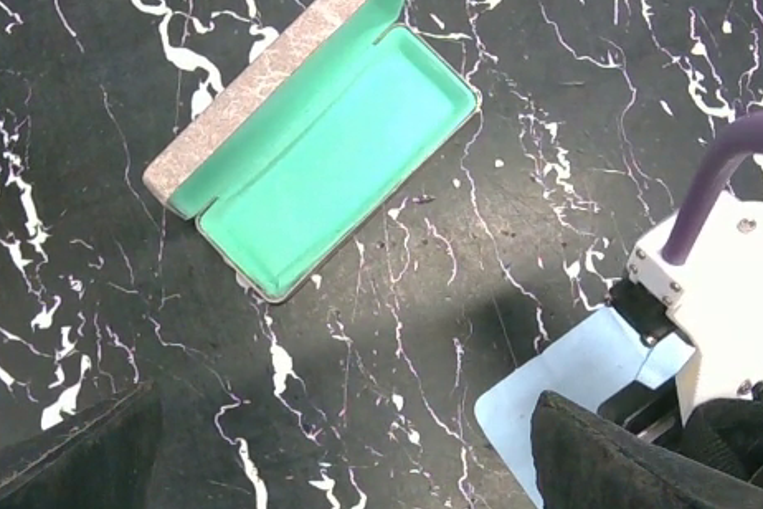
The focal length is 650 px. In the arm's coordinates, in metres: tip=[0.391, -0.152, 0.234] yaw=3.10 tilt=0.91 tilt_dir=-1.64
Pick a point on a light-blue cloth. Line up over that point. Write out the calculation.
Light-blue cloth: at (598, 356)
Where the gripper would land: (330, 365)
Gap right in the picture ≈ 0.153 m
Gap up in the picture ≈ 0.006 m
Picture right, in the arm's axes = (cos(yaw), sin(yaw)) = (cos(3.10), sin(3.10)) = (-0.999, 0.042)
Picture up, in the arm's axes = (-sin(yaw), cos(yaw)) = (-0.042, -0.999)
Move = gap right × picture right + gap up × picture up = 0.153 × (-0.999, 0.042) + 0.006 × (-0.042, -0.999) = (-0.153, 0.000) m
New position = tip + move = (0.391, -0.152) + (-0.153, 0.000) = (0.238, -0.152) m
Distance to move = √((-0.153)² + 0.000²) = 0.153 m
Lined up to begin with (within 0.02 m)? 0.153 ≥ 0.02, so no
